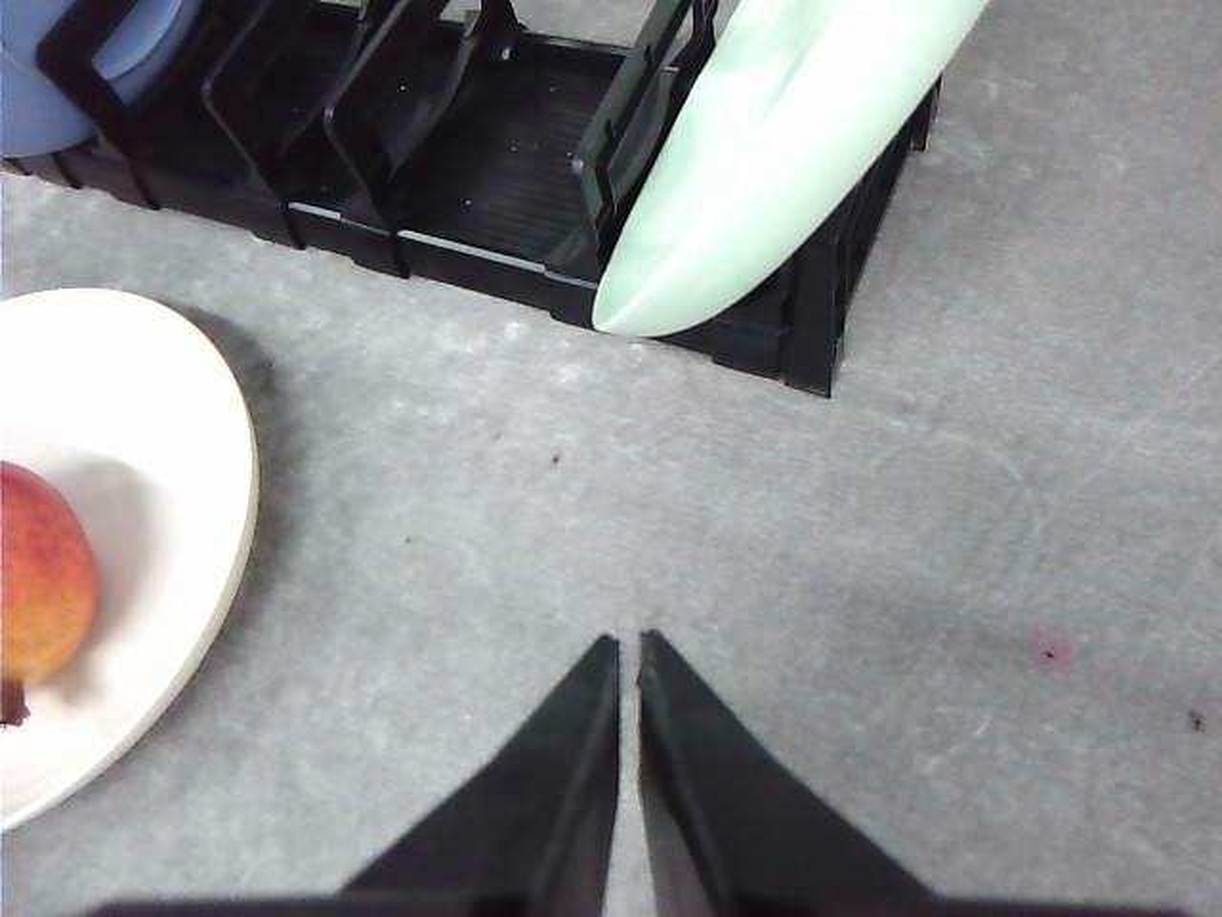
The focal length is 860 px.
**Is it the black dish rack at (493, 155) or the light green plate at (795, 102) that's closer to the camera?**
The light green plate

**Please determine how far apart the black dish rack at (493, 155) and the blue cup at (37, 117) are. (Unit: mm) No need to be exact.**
174 mm

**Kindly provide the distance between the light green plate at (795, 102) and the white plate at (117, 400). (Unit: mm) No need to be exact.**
296 mm

